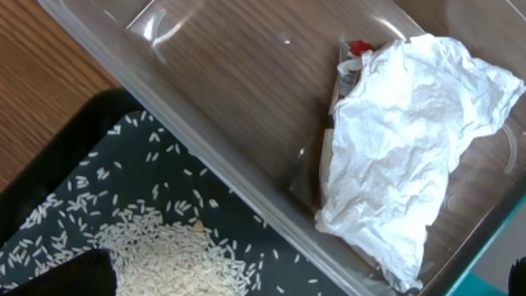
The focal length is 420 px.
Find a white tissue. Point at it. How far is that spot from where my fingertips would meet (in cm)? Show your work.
Where the fingertips would meet: pixel (309, 274), depth: about 9.5 cm
White tissue: pixel (430, 100), depth: about 27.6 cm
Forward = object depth - fingertip depth = 27.6 - 9.5 = 18.1 cm
Right of the fingertips: about 7.9 cm
Down from the fingertips: about -5.2 cm
Distance = sqrt(forward^2 + right^2 + down^2) = sqrt(18.1^2 + 7.9^2 + (-5.2)^2) = 20.4 cm
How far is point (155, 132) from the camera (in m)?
0.287
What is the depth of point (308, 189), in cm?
30.4
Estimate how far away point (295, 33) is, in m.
0.307
